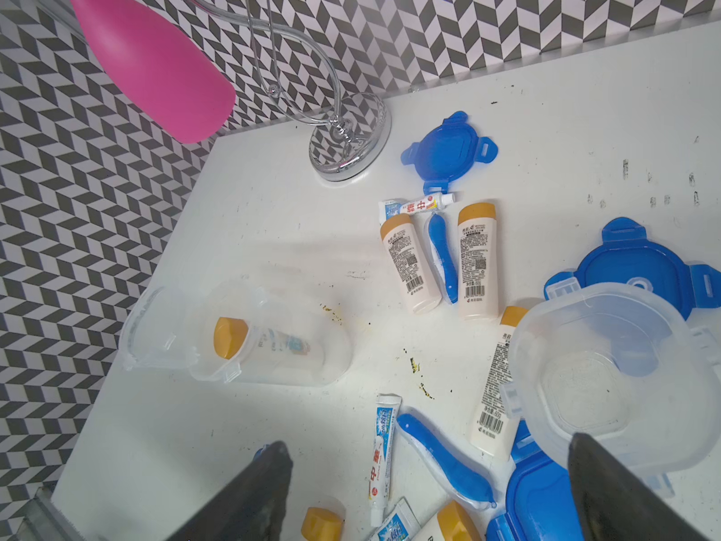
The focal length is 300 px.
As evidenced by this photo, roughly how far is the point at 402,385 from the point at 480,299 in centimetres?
11.6

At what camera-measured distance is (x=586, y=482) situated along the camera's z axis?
0.069 m

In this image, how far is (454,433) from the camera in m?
0.261

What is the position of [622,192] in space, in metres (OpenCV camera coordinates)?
(0.250, -0.071, 0.253)

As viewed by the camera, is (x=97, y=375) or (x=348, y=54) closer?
(x=348, y=54)

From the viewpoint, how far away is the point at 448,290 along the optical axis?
30.4 cm

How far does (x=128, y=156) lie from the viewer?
2.301ft

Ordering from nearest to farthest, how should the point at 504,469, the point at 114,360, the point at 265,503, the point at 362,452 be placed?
the point at 265,503
the point at 504,469
the point at 362,452
the point at 114,360

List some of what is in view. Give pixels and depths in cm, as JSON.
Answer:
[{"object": "white bottle", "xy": [277, 345], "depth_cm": 26.4}]

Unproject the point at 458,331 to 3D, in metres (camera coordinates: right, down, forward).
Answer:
(0.101, 0.058, 0.292)

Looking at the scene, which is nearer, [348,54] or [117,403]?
[348,54]

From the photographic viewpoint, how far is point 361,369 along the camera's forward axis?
33.7 centimetres

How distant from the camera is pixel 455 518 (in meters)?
0.224

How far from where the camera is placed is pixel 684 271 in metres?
0.199

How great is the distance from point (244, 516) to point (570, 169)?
36.2 cm

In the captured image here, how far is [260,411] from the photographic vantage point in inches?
15.44

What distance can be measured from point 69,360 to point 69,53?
0.506m

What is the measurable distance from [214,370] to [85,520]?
1.431ft
